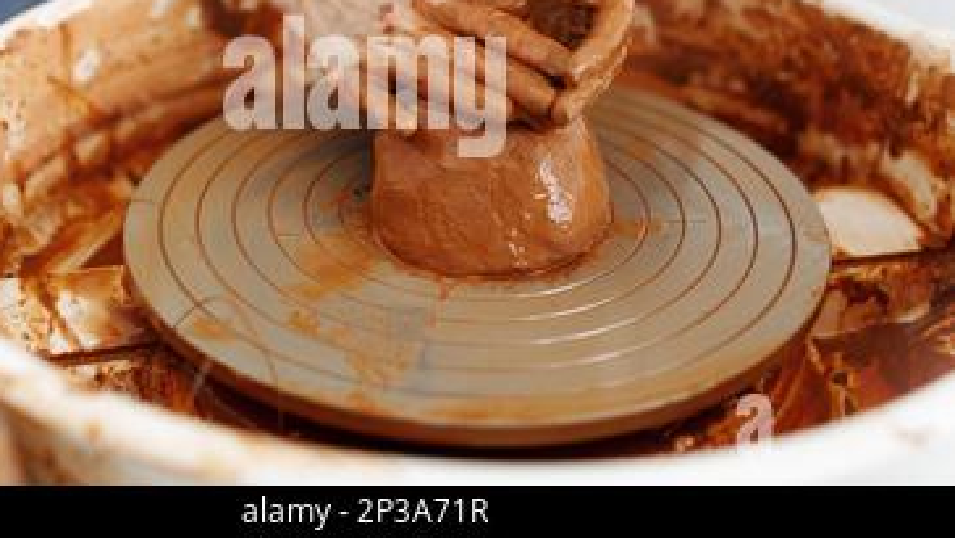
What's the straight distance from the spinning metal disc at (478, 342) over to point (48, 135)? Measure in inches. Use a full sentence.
The distance separating the spinning metal disc at (478, 342) and point (48, 135) is roughly 12.0 inches.
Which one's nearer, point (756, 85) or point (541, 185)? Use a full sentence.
Of point (756, 85) and point (541, 185), nearest the camera position is point (541, 185).
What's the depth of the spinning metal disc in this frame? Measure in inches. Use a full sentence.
The estimated depth of the spinning metal disc from the camera is 32.4 inches.
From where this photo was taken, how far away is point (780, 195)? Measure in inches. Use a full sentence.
The z-distance from the camera to point (780, 195) is 36.6 inches.
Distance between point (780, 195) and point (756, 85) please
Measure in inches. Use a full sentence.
Going straight from point (780, 195) to point (756, 85) covers 6.6 inches.
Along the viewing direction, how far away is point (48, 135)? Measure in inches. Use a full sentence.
The camera sees point (48, 135) at a depth of 40.4 inches.
